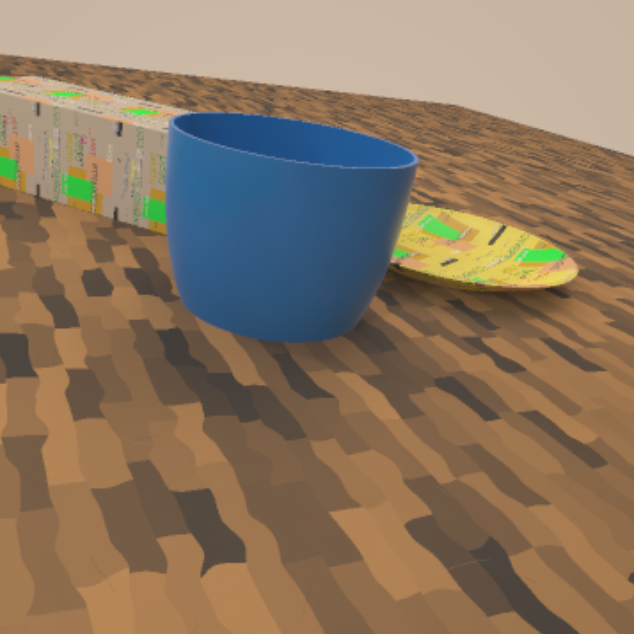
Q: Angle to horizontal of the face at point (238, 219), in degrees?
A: approximately 87 deg
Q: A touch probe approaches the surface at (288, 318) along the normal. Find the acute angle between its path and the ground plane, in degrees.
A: approximately 16 deg
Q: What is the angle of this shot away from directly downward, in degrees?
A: approximately 67 deg
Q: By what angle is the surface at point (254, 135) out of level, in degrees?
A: approximately 89 deg
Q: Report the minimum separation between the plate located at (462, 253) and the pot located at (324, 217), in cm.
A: approximately 2.3 cm
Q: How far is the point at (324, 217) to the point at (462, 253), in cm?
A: approximately 23.3 cm
